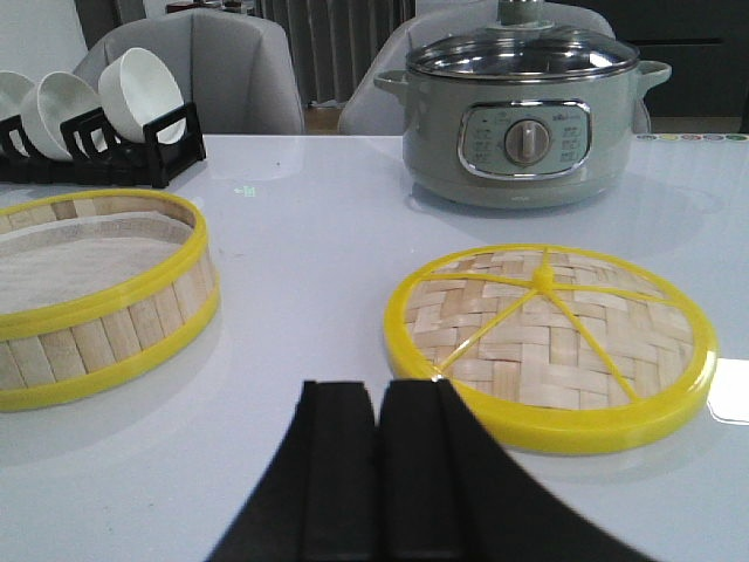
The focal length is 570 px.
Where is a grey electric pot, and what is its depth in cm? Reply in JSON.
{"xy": [519, 110], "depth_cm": 52.3}
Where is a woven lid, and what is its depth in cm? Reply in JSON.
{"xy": [574, 350], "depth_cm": 35.1}
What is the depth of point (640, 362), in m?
0.345
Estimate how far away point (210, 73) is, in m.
1.027
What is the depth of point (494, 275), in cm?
42.3
